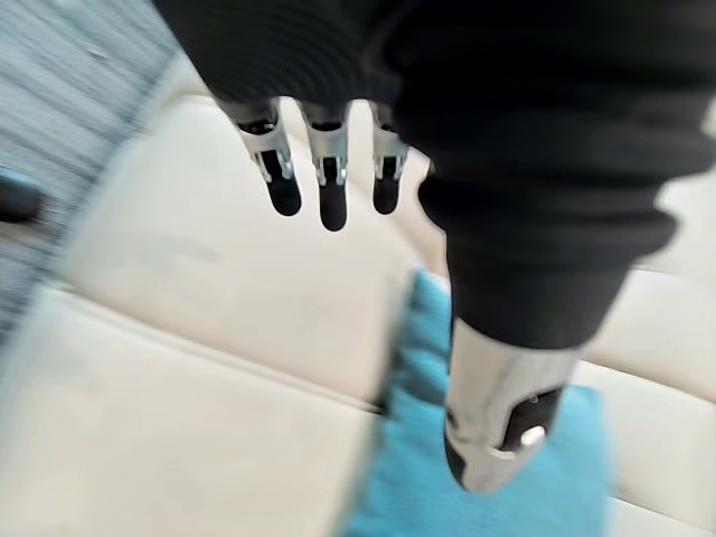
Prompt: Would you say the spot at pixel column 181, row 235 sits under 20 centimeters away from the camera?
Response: No.

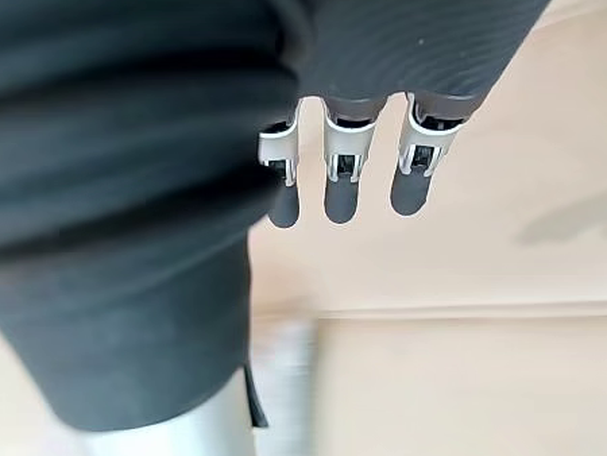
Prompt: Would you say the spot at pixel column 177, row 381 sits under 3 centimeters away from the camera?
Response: No.

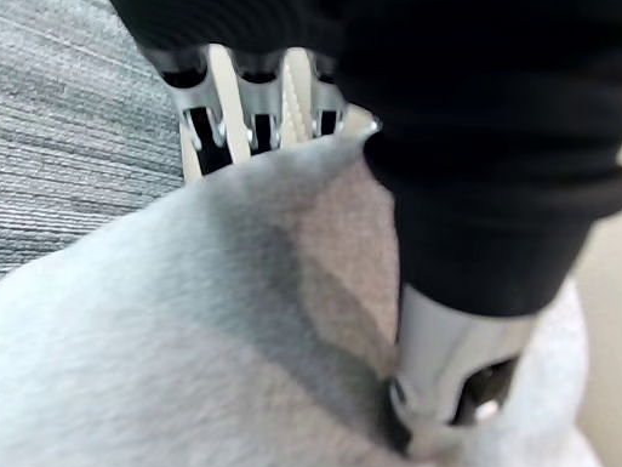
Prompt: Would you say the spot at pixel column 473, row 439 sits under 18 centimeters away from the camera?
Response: Yes.

